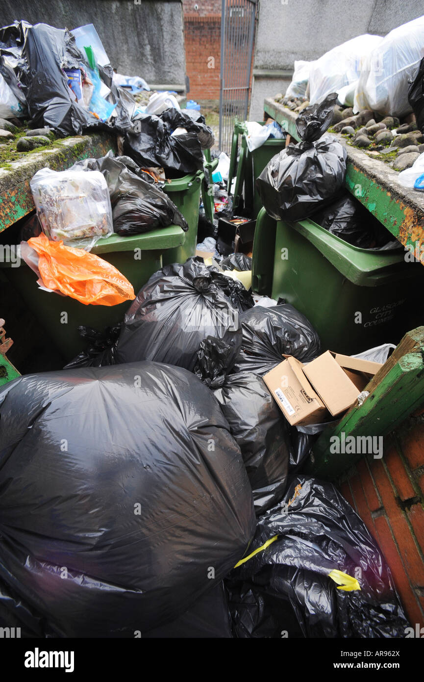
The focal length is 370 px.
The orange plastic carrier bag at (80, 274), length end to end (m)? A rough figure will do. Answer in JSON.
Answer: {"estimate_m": 0.4}
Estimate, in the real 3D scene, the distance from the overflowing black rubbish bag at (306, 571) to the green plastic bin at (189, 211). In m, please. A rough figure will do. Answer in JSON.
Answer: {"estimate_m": 2.0}
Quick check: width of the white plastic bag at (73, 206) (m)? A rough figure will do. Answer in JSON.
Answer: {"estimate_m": 0.3}
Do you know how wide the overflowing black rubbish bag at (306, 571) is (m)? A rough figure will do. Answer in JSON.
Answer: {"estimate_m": 0.5}
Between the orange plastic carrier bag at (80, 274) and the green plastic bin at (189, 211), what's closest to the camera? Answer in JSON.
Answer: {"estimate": "orange plastic carrier bag"}
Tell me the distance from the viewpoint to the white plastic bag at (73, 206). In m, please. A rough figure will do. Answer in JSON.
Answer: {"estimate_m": 1.4}
